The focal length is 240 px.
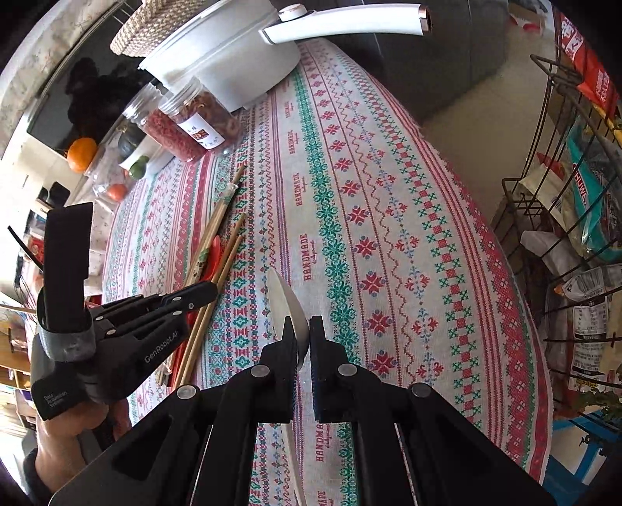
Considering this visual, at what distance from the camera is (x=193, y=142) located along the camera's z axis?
0.961 feet

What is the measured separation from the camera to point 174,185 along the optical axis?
327 millimetres

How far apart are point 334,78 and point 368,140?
5.78 inches

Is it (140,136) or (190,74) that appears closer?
(190,74)

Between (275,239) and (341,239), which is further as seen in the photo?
(275,239)

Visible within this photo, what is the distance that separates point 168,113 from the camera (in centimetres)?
20.7

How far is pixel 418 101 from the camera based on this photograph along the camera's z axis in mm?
418

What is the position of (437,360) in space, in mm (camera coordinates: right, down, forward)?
(85, 62, 126)

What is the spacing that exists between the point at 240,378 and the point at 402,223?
0.152 meters

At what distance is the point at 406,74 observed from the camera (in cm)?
34.3

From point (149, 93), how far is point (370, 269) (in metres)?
0.334

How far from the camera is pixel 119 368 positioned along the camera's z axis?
8.1cm

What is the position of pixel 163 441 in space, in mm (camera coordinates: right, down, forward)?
(-43, 54, 47)

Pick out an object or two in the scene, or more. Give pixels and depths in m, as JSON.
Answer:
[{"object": "white spoon", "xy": [286, 302], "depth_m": 0.124}]

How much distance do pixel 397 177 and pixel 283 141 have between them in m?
0.144

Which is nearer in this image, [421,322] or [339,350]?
[339,350]

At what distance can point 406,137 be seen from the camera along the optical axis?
0.608 feet

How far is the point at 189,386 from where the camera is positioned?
0.219 ft
